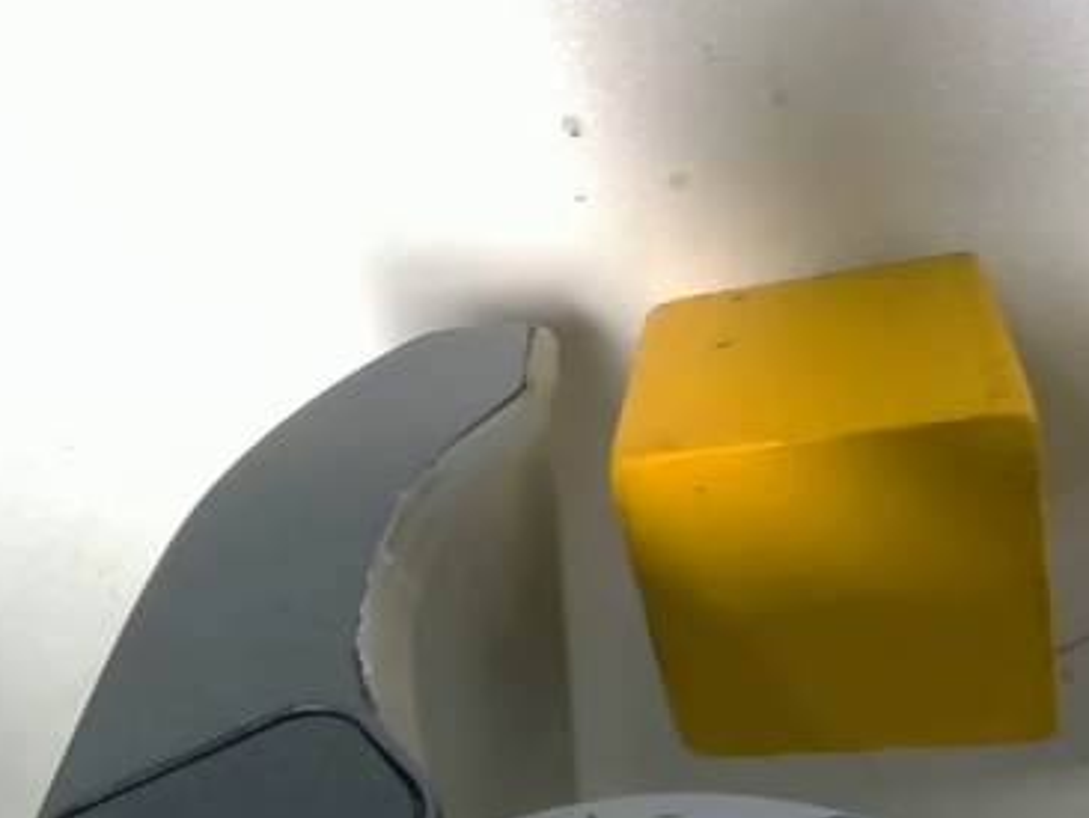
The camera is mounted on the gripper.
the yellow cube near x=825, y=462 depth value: 4 inches
